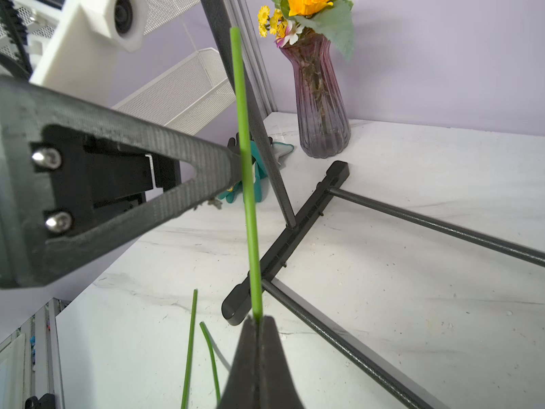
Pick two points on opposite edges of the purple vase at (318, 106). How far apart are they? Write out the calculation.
Real size ~ 20.9 cm
Opposite edges: (303, 32), (329, 156)
Size in pixels = sqrt((329 - 303)**2 + (156 - 32)**2) = 127 px
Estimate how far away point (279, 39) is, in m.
0.346
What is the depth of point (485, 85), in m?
0.362
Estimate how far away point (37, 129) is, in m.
0.072
